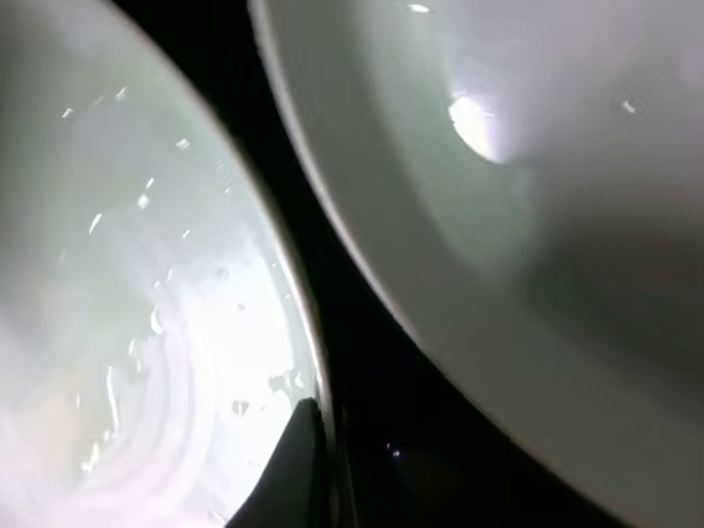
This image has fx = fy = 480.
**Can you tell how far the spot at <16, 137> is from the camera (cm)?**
11 centimetres

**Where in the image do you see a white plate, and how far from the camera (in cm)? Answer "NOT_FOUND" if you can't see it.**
<558, 191>, 8 centimetres

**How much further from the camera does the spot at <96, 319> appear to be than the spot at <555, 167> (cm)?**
3 centimetres

